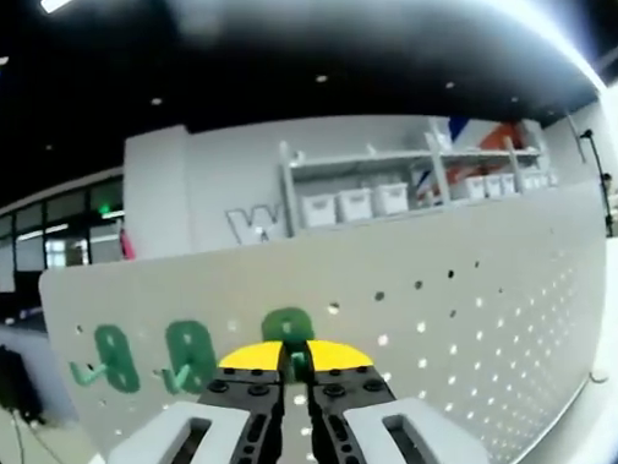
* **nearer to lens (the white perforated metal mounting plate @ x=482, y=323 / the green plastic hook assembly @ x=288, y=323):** the green plastic hook assembly
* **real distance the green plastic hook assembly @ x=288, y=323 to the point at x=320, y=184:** 267 cm
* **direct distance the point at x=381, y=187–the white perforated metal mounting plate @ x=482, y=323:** 208 cm
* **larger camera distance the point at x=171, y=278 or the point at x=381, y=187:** the point at x=381, y=187
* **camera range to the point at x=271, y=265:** 13 cm
